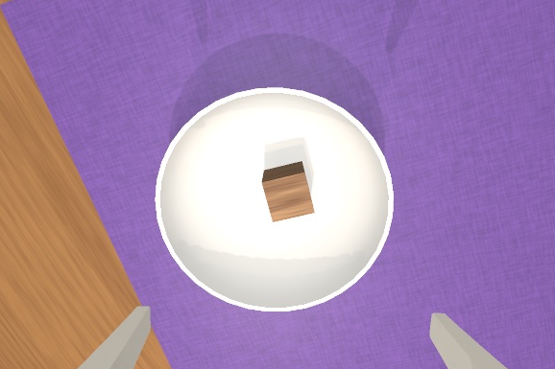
**sideways move needed to align with the bowl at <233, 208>?**
35 millimetres left

**sideways move needed to align with the point at <90, 117>?**
140 millimetres left

**sideways move needed to align with the point at <52, 81>?**
166 millimetres left

